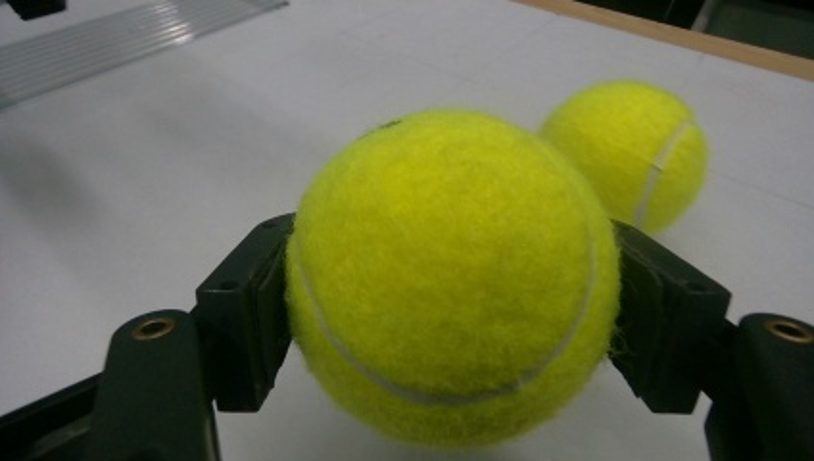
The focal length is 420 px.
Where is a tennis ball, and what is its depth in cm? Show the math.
Location: (622, 129)
Endpoints: (588, 89), (687, 206)
Apparent size = sqrt((687 - 588)**2 + (206 - 89)**2) = 153 px
Real size ~ 5.8 cm
Depth = focal length * real size / apparent size = 420 * 5.8 / 153 = 15.9 cm
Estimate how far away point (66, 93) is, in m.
0.265
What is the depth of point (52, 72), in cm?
28.2
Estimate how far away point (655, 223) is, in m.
0.157
